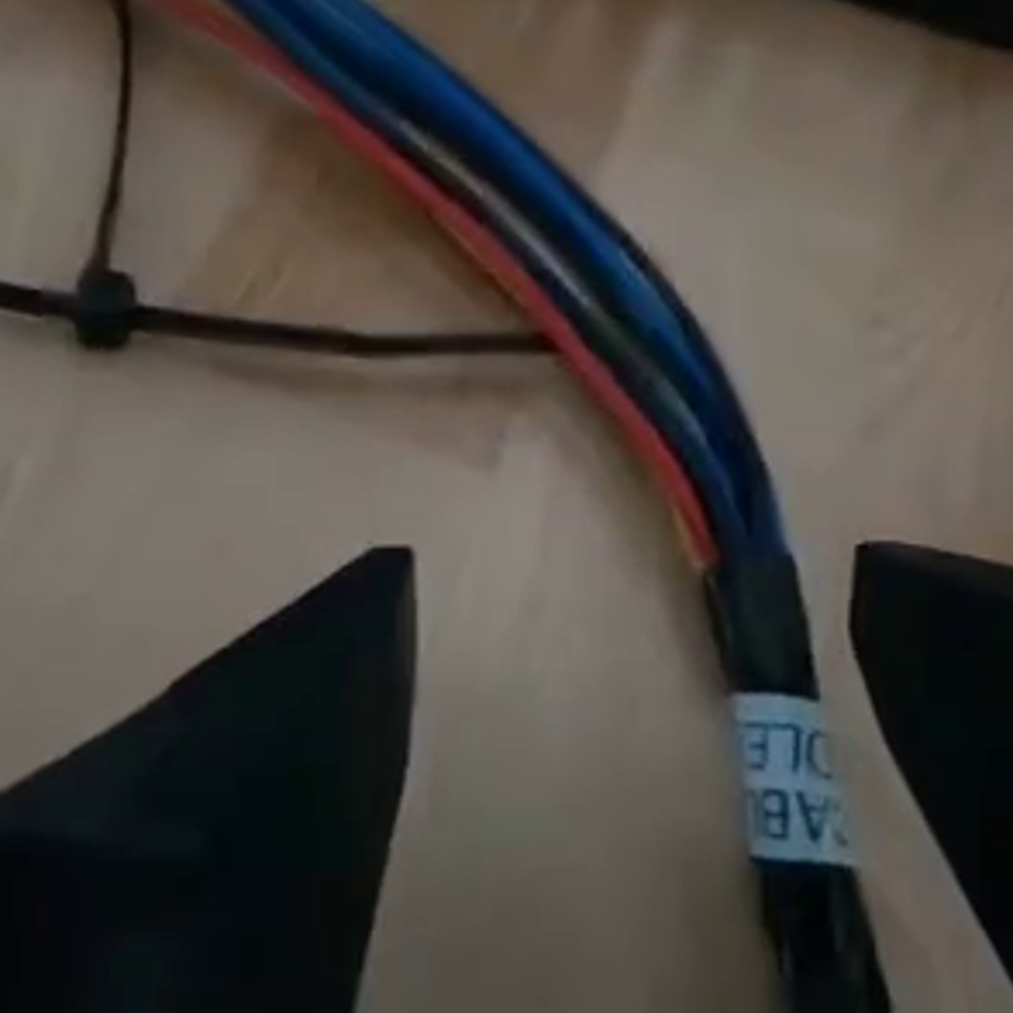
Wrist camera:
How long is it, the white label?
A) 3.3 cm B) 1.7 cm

B

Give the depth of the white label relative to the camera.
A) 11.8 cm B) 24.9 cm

A

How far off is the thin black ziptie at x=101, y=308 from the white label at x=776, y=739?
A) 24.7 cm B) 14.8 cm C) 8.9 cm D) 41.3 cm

C

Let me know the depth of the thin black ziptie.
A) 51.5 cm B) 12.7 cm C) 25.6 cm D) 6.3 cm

B

